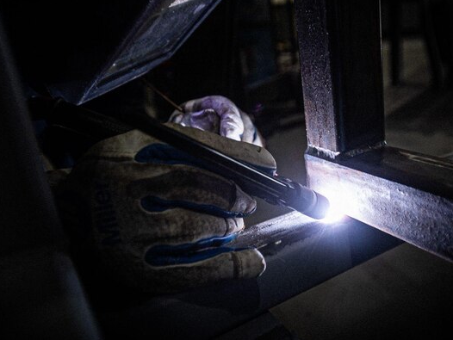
the welding glove at [166, 211] width (real): 13.0 centimeters
the welding glove at [166, 211] z distance from camera: 33.6 centimeters
